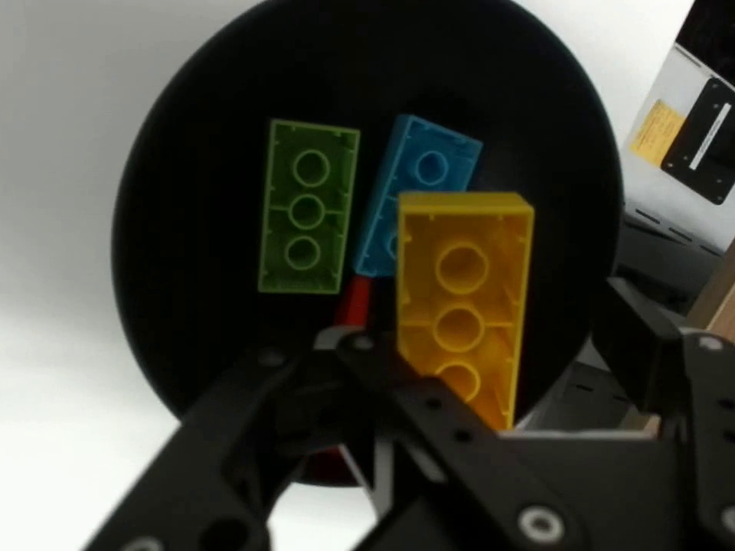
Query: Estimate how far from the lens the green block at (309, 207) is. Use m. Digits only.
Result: 0.211
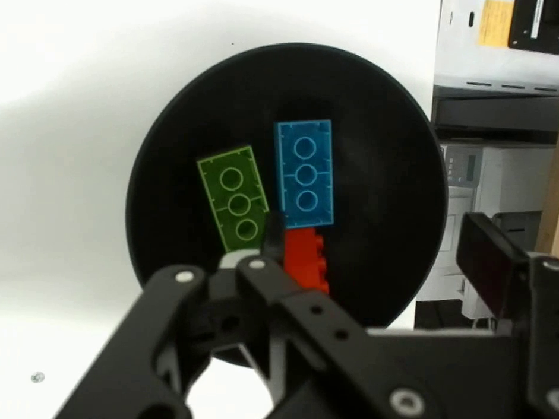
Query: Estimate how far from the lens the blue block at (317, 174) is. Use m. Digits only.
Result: 0.258
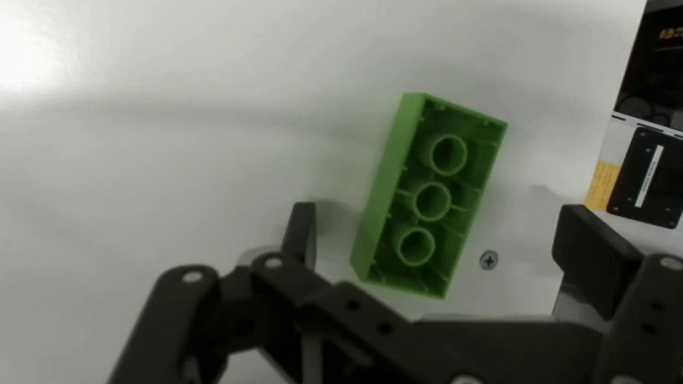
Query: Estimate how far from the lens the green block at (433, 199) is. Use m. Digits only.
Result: 0.161
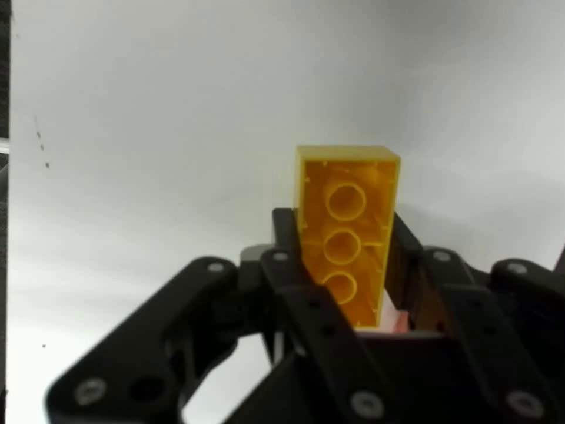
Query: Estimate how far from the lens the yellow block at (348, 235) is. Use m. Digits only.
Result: 0.156
